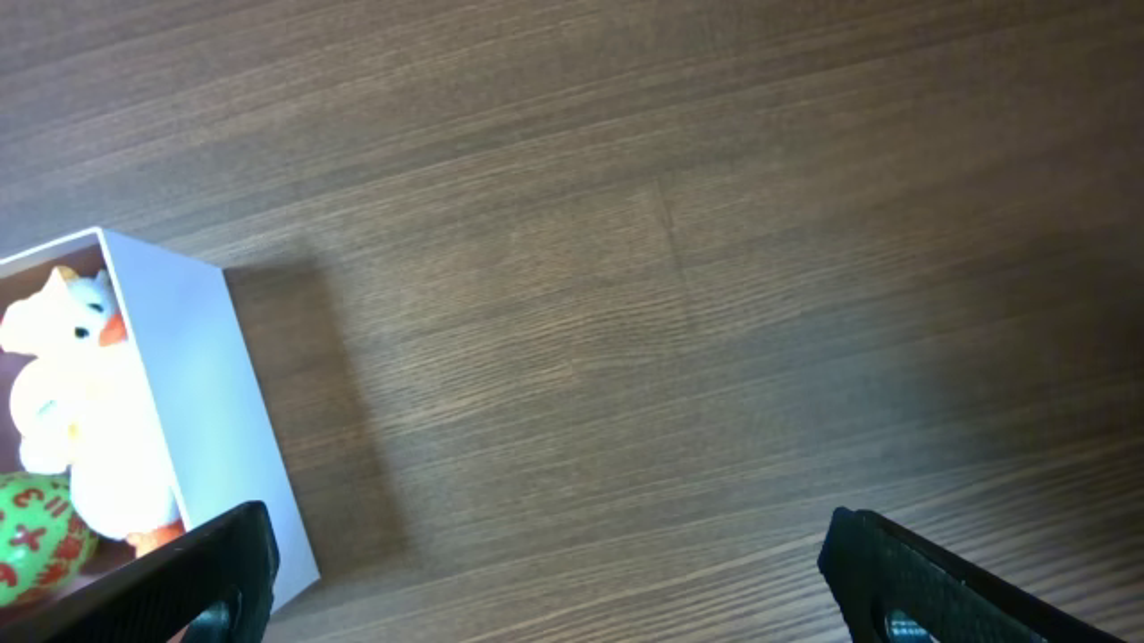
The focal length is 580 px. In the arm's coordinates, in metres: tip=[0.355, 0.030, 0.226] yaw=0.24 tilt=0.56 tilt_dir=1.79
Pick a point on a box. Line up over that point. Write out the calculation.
Box: pixel (185, 333)
Going straight down, the gripper lands at: (562, 436)
Gap right in the image ≈ -0.187 m
Gap up in the image ≈ 0.053 m
Image right, in the arm's axes = (cos(yaw), sin(yaw)) = (cos(0.24), sin(0.24)) = (0.971, 0.238)
Image up, in the arm's axes = (-sin(yaw), cos(yaw)) = (-0.238, 0.971)
Move = gap right × image right + gap up × image up = -0.187 × (0.971, 0.238) + 0.053 × (-0.238, 0.971) = (-0.194, 0.007) m
Target = tip + move = (0.355, 0.030) + (-0.194, 0.007) = (0.161, 0.037) m
Length of the move = √((-0.194)² + 0.007²) = 0.194 m
Lined up already (within 0.02 m)? 0.194 ≥ 0.02, so no
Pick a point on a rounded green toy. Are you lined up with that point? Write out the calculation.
Rounded green toy: pixel (49, 538)
Going straight down, the gripper lands at: (562, 436)
Gap right in the image ≈ -0.252 m
Gap up in the image ≈ -0.048 m
Image right, in the arm's axes = (cos(yaw), sin(yaw)) = (cos(0.24), sin(0.24)) = (0.971, 0.238)
Image up, in the arm's axes = (-sin(yaw), cos(yaw)) = (-0.238, 0.971)
Move = gap right × image right + gap up × image up = -0.252 × (0.971, 0.238) + (-0.048) × (-0.238, 0.971) = (-0.233, -0.107) m
Target = tip + move = (0.355, 0.030) + (-0.233, -0.107) = (0.122, -0.077) m
Length of the move = √((-0.233)² + (-0.107)²) = 0.256 m
Lined up (within 0.02 m)? 0.256 ≥ 0.02, so no
